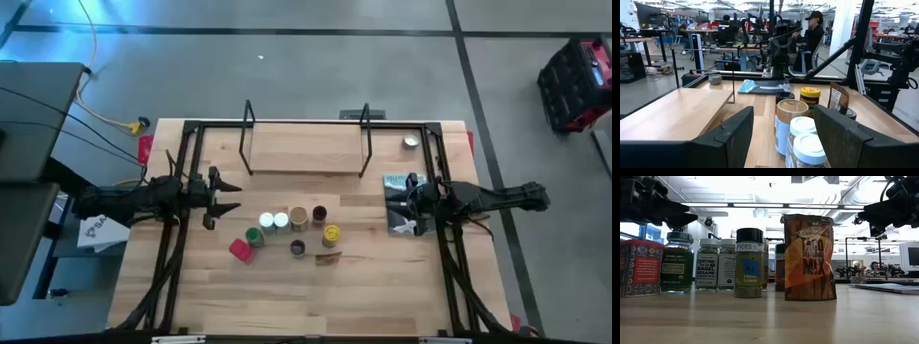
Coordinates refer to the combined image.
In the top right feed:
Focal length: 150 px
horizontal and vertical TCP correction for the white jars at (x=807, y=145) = right: 4 centimeters, down: 9 centimeters
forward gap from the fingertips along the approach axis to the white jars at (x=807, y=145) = 6 centimeters
